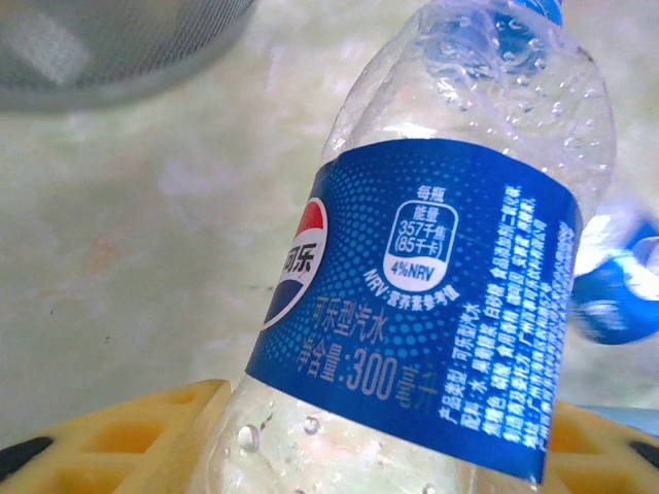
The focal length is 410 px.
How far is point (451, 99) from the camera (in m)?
0.068
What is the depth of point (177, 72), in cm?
17.9
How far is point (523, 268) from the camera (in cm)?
5.6
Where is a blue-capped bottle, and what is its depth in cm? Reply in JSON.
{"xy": [406, 359], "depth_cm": 5.1}
